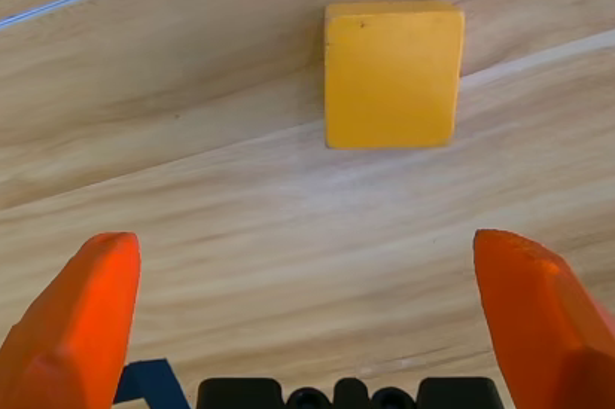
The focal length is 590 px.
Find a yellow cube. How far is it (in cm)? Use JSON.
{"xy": [392, 54], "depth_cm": 16.4}
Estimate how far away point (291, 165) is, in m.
0.22
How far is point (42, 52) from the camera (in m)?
0.21
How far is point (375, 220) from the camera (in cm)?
23.1
